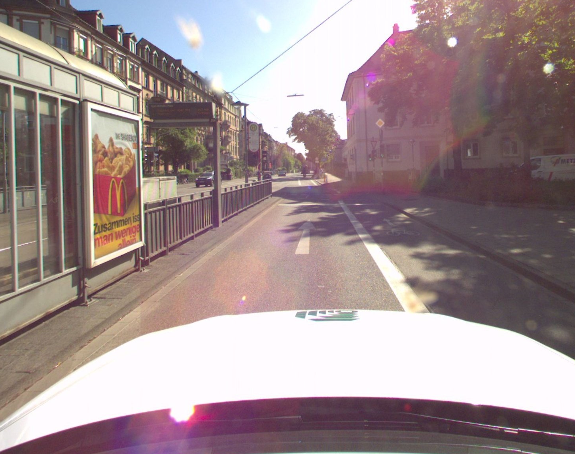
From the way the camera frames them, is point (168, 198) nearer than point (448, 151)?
Yes

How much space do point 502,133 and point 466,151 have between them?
321 centimetres

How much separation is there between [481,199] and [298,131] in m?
62.5

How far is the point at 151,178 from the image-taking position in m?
7.00

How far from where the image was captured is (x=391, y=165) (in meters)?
34.3

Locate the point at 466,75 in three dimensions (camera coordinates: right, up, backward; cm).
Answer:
(826, 681, -1609)

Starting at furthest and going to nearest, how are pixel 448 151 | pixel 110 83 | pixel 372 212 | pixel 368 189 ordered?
pixel 448 151 > pixel 368 189 > pixel 372 212 > pixel 110 83

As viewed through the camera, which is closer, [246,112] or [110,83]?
[110,83]

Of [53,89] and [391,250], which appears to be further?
[391,250]

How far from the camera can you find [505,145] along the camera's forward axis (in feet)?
95.1

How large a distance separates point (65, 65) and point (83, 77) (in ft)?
0.97

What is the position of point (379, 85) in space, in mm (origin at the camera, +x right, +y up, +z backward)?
(7256, 10897, -28356)

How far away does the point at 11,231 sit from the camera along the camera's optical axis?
3.56 metres

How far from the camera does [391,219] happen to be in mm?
11551

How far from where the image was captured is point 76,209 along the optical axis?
4.67 meters

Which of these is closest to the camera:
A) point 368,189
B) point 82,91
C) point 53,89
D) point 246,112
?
point 53,89

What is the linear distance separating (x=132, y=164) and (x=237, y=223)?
5.41 meters

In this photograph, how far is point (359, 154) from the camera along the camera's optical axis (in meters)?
35.4

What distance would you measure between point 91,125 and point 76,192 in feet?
2.51

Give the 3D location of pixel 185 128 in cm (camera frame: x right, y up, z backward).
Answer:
(-263, 257, -1002)

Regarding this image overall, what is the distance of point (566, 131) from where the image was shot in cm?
2554

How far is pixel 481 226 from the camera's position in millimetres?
8763

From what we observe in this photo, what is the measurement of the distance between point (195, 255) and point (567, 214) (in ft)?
29.0
